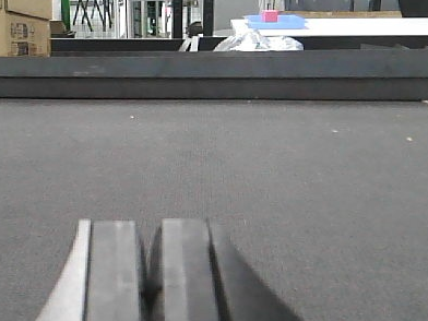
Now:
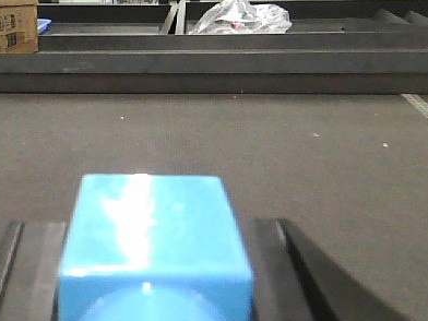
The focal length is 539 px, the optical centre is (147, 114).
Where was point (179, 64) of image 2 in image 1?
[192, 68]
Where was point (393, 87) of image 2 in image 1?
[415, 94]
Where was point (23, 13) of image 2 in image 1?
[36, 26]
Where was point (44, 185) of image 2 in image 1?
[47, 168]
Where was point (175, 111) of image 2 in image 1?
[187, 112]
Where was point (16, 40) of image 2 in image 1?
[28, 51]
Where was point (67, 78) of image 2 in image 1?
[77, 82]
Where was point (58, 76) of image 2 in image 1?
[68, 81]
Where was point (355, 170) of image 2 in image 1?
[378, 159]
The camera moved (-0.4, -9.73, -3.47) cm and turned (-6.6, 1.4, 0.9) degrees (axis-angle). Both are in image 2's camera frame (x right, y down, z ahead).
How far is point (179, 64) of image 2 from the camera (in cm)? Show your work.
In image 1: (192, 68)
Lens distortion: small
Corrected for the turn = (192, 68) rotated by (6.6, -1.4, -0.9) degrees = (178, 4)
Parallax in y = 4 − 64 = -60 px
Pixels from centre = 4 − 114 = -110 px
Depth = (focal length × move down − pixels from centre × move ahead) / parallax = (539 × (-9.73) − (-110) × (-3.47)) / (-60) = (-5244.47 − 381.7) / (-60) = -5626.17 / (-60) = 93.8 cm
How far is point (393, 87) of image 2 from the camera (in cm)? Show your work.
In image 1: (415, 94)
Lens distortion: small
Corrected for the turn = (415, 94) rotated by (6.6, -1.4, -0.9) degrees = (401, 28)
Parallax in y = 28 − 87 = -59 px
Pixels from centre = 28 − 114 = -86 px
Depth = (focal length × move down − pixels from centre × move ahead) / parallax = (539 × (-9.73) − (-86) × (-3.47)) / (-59) = (-5244.47 − 298.42) / (-59) = -5542.89 / (-59) = 93.9 cm
